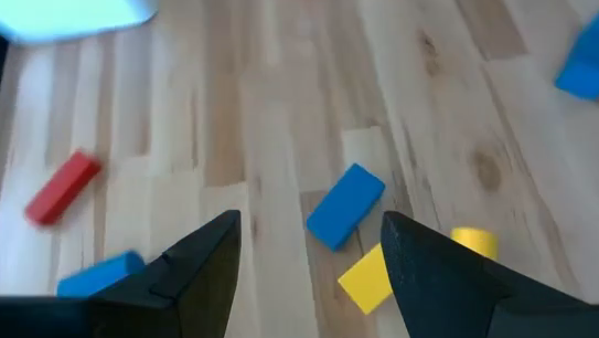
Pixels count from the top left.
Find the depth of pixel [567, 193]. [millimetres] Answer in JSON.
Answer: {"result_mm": 274}
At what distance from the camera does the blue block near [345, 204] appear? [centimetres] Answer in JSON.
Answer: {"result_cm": 26.3}
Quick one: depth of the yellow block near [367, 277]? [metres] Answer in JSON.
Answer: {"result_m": 0.245}
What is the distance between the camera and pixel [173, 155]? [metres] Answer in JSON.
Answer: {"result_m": 0.327}
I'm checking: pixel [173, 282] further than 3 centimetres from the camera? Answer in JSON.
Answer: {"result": true}
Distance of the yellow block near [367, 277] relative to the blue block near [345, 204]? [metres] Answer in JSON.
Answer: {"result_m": 0.053}
